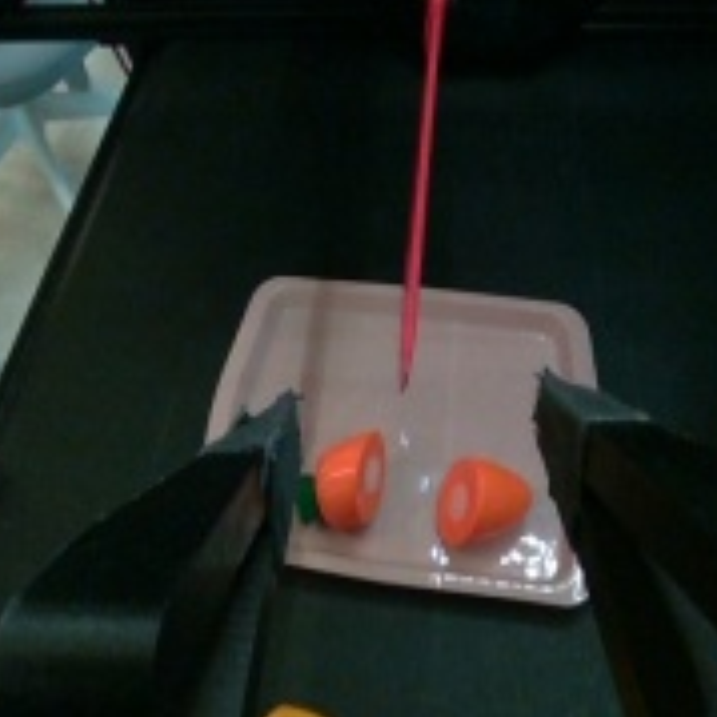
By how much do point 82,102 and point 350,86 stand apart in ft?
4.569

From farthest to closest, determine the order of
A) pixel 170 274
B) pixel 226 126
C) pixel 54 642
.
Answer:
pixel 226 126, pixel 170 274, pixel 54 642

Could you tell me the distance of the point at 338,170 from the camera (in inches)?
19.07

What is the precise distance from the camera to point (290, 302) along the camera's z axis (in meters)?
0.413

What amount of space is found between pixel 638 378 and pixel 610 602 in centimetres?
28.0

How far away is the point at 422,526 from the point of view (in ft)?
1.062

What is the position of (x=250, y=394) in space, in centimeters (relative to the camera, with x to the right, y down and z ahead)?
(-6.4, 1.6, 37.8)

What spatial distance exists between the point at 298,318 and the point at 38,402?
0.531 ft

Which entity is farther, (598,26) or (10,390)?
(598,26)

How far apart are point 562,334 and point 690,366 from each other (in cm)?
7.7

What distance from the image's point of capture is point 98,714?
72 millimetres

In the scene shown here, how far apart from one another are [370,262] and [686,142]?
263 millimetres

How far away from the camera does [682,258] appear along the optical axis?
0.410 m

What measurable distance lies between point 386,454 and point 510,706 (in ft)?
0.382

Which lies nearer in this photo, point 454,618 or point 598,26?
point 454,618

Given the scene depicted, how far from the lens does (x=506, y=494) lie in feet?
1.006

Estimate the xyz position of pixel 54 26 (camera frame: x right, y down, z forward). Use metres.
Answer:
(-0.303, -0.249, 0.632)

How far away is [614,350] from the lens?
375 millimetres

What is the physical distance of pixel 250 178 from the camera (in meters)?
0.488

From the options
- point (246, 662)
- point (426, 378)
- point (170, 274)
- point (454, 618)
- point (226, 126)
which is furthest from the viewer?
point (226, 126)

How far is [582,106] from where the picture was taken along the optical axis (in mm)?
505

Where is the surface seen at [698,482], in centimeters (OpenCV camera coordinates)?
(5.0, 1.4, 8.9)

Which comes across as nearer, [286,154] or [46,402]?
[46,402]
